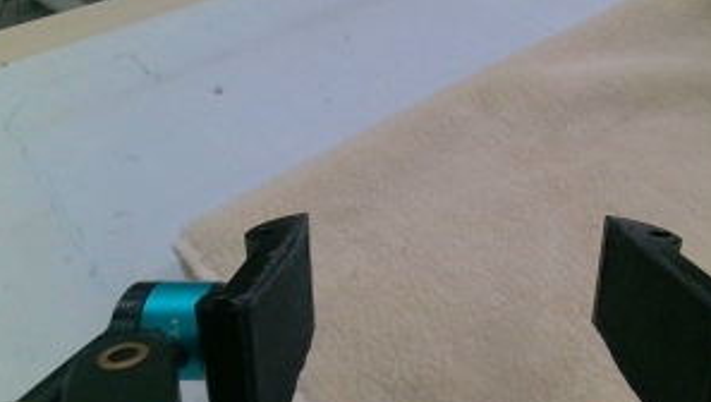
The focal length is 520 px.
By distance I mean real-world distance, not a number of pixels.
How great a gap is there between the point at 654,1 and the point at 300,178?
0.250m

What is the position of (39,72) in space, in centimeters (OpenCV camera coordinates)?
(-16.8, -6.8, 29.6)

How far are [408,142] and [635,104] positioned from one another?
11.9cm

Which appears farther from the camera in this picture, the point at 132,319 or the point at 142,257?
the point at 142,257

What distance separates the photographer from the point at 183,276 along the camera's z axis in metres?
0.202

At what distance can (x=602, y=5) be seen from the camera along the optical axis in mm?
342

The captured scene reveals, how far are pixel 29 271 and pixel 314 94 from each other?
0.490 ft

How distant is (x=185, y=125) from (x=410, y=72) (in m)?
0.121

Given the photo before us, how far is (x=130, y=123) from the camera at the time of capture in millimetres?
265

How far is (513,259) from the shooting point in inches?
7.90

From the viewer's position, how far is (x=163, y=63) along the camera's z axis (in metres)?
0.300

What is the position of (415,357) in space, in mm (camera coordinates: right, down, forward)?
(21, 54, 174)

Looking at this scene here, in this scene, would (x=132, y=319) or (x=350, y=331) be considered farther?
(x=350, y=331)

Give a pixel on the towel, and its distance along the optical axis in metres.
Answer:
(568, 180), 0.226 metres

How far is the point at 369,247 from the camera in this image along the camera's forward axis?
207mm

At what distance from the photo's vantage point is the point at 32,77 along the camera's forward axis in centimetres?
29.3

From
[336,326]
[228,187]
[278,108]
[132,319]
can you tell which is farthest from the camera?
[278,108]

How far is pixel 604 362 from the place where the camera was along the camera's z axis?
0.170 meters
